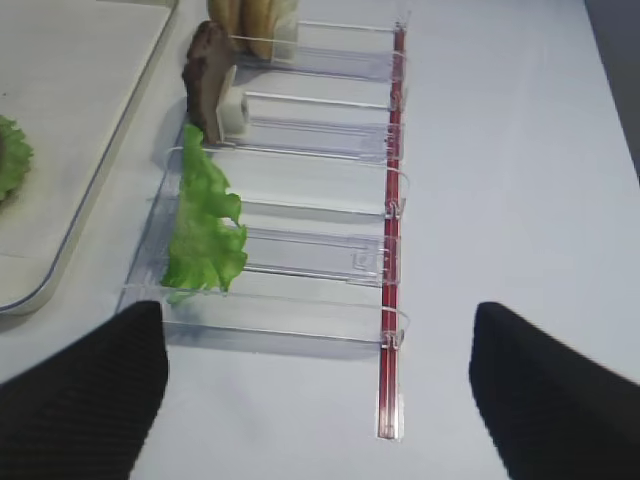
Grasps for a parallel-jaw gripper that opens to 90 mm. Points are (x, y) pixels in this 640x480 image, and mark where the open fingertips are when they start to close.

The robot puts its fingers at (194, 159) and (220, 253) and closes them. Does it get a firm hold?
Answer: No

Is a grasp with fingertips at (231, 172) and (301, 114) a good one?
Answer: No

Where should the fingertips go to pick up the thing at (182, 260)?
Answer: [[146, 223], [263, 185]]

